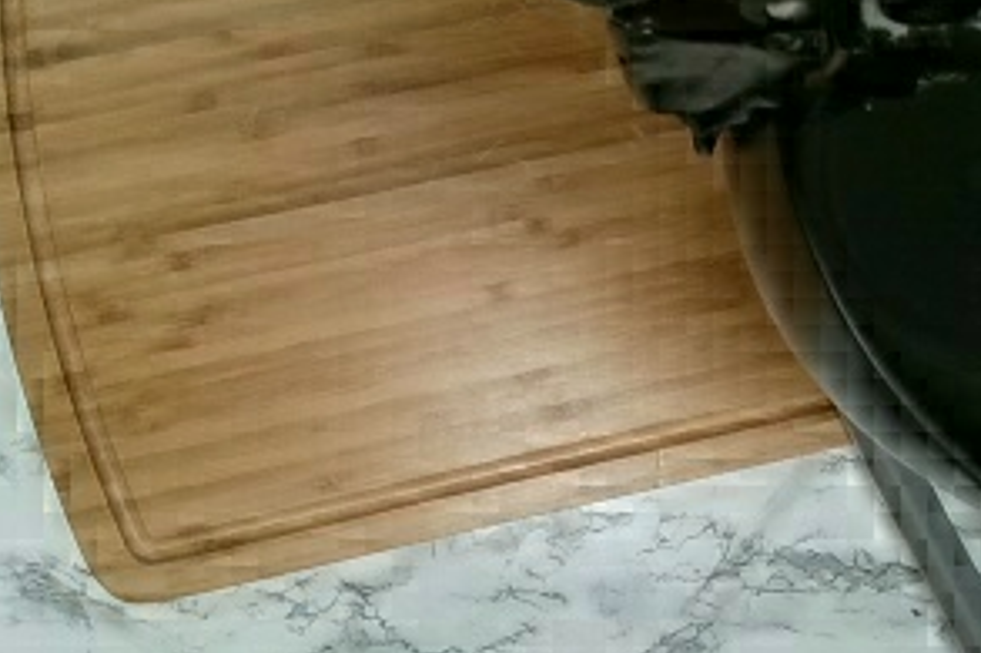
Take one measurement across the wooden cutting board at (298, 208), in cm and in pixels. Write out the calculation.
Physical size ≈ 26.1 cm
Endpoints: (1, 276), (667, 125)
Apparent size = √((667 - 1)² + (276 - 125)²) = 683 px
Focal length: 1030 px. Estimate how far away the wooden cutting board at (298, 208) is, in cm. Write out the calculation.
Depth = focal length × physical size / apparent size = 1030 × 26.1 / 683 = 39.4 cm
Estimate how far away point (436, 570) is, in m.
0.413
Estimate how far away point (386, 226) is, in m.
0.400
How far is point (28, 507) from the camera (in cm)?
40.8
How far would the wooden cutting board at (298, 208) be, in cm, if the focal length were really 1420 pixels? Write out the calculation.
Depth = focal length × physical size / apparent size = 1420 × 26.1 / 683 = 54.3 cm
